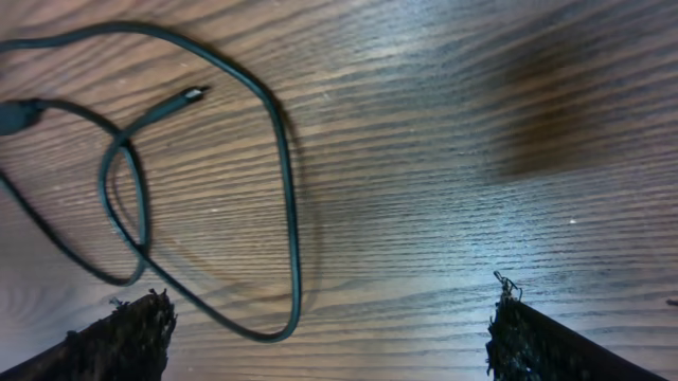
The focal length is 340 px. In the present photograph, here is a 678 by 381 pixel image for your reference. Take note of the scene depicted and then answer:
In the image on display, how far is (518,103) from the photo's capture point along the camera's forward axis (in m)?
0.109

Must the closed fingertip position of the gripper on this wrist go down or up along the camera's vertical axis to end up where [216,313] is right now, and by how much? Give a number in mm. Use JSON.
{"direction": "down", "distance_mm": 45}

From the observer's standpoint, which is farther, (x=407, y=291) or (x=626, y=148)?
(x=407, y=291)

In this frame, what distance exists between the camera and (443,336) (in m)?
0.161

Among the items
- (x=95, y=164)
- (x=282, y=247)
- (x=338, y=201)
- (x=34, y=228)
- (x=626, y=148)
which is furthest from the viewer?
(x=34, y=228)

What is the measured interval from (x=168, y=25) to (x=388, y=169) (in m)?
0.110

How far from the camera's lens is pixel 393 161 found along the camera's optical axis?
0.133 meters

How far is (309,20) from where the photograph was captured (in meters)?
0.122

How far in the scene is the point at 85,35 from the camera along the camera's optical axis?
160 mm

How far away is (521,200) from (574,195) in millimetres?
16

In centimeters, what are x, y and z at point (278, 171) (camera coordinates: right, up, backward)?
(-2.6, 0.8, -15.5)

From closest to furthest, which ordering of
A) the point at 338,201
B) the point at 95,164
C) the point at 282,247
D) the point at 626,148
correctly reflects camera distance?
the point at 626,148 < the point at 338,201 < the point at 282,247 < the point at 95,164

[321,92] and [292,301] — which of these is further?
[292,301]

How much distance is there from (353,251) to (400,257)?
22 mm

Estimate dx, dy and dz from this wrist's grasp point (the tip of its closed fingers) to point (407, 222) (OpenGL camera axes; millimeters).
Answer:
(30, 21, -47)

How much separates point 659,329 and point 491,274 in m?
0.058

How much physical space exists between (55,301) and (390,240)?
321 mm

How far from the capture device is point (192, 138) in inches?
6.48

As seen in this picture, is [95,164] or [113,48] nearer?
[113,48]

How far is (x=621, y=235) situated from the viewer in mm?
115

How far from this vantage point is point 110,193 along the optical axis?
20.6 centimetres

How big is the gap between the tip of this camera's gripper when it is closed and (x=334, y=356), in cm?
11.7

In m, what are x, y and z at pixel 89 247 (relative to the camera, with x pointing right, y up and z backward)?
(-0.175, -0.041, -0.242)

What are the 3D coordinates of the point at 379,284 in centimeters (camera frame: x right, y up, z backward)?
(2.0, -4.5, -16.1)

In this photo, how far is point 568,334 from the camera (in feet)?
0.231

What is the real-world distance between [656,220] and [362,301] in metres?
0.117

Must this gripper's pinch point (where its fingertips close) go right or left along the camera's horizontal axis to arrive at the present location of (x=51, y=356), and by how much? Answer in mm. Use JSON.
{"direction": "left", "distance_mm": 49}
